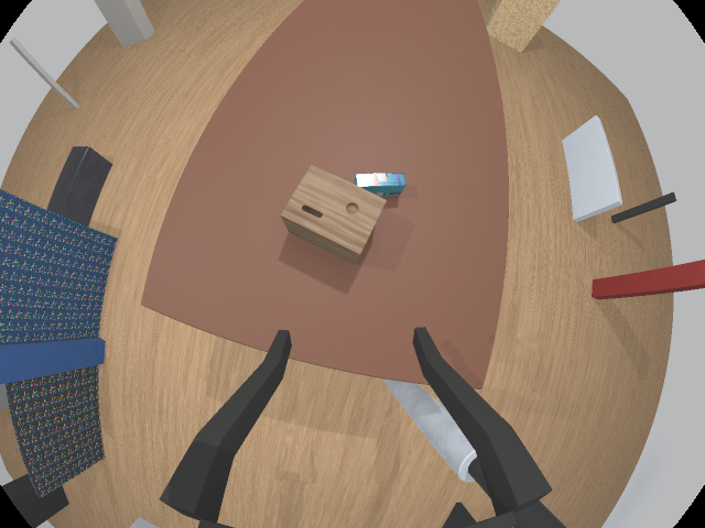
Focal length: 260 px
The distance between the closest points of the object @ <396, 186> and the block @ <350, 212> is 1.5cm.
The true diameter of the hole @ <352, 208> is 1.6cm.
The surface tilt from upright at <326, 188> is 90°.
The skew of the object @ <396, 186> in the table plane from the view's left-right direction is 6°.
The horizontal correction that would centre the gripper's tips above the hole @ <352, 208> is 13.9cm.
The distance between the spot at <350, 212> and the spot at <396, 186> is 9.8cm.
